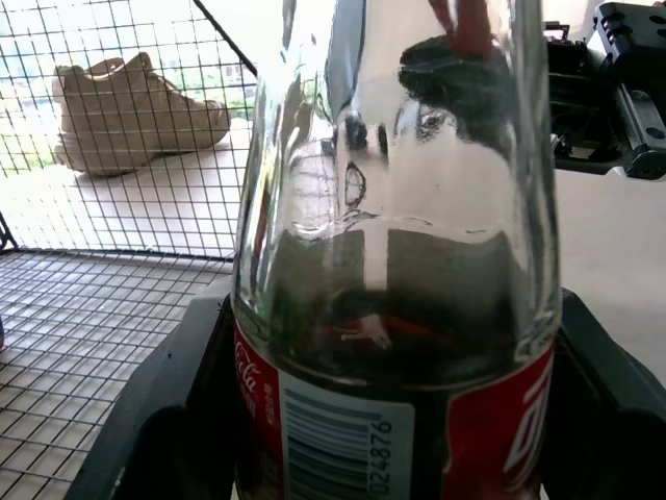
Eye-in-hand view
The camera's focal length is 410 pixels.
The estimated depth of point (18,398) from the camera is 19 cm.
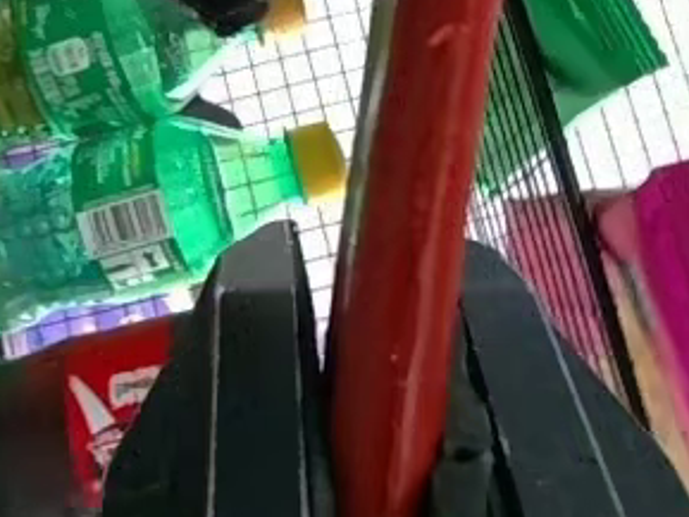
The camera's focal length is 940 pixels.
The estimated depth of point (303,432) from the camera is 7 cm.
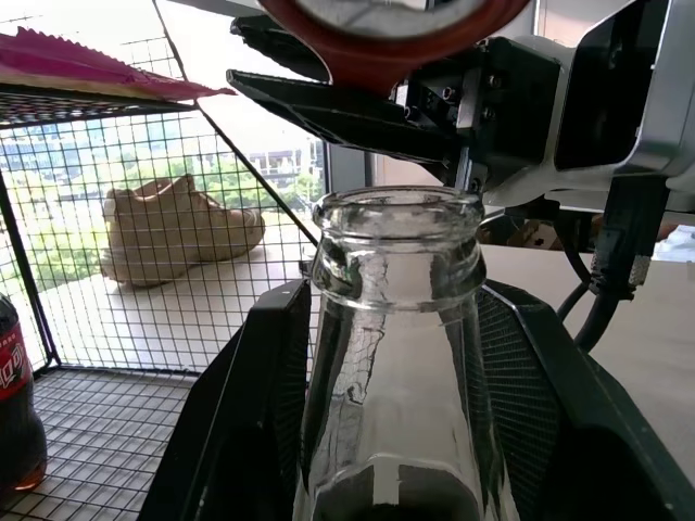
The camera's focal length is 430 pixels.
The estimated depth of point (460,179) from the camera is 15 cm.
